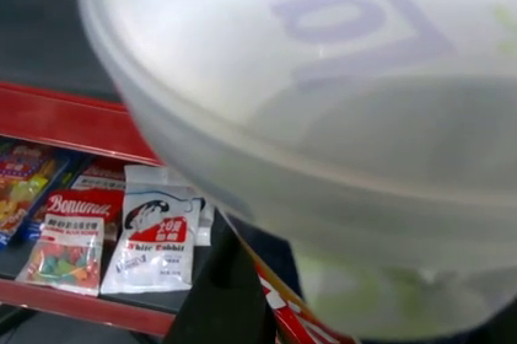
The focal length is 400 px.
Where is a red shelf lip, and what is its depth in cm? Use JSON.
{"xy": [37, 114], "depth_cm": 28.7}
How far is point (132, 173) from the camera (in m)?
0.682
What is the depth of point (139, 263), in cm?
61.9
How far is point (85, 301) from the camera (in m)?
0.611
